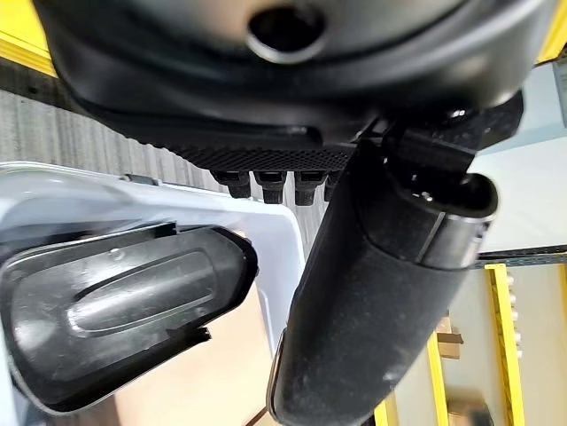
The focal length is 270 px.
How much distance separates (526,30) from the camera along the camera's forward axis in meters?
0.045

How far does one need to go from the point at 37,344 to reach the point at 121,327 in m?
0.066

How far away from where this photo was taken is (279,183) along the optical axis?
0.147m

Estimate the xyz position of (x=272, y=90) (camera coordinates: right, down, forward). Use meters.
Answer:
(-0.005, -0.028, 0.056)

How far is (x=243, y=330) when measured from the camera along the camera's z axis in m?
0.421

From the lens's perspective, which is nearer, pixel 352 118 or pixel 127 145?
pixel 352 118

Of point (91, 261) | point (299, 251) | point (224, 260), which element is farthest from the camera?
point (299, 251)

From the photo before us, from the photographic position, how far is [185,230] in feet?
1.165

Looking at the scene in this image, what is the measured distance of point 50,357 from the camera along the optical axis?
0.796ft

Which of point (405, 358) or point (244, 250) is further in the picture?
point (244, 250)

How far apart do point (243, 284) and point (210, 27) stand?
1.286ft

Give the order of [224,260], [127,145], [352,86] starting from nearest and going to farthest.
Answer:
[352,86] < [224,260] < [127,145]

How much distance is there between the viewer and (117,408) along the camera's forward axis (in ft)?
0.886

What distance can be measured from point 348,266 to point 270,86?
0.145ft

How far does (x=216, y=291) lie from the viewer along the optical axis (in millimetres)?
375

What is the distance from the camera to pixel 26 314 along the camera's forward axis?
23.6cm

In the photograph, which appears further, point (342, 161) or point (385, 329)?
point (342, 161)

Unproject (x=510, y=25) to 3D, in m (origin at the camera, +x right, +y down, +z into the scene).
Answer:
(0.035, -0.033, 0.044)

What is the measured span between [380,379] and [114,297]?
0.303m

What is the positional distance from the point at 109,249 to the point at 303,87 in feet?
1.033

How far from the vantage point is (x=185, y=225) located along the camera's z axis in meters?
0.354

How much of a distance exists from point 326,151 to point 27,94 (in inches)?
29.52

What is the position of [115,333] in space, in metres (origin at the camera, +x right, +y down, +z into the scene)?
(-0.188, 0.111, 0.280)
